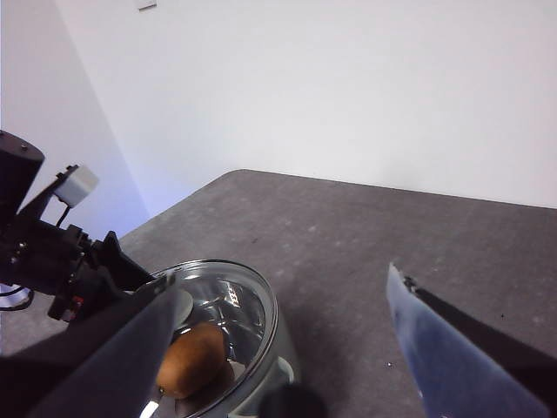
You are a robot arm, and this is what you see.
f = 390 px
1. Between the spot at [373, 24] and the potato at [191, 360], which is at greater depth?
spot at [373, 24]
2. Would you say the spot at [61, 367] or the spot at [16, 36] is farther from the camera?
spot at [16, 36]
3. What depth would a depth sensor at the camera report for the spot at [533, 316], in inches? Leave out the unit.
19.8
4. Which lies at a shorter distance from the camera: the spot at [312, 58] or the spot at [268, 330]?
spot at [268, 330]
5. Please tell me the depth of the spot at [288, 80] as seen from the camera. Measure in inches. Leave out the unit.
35.7
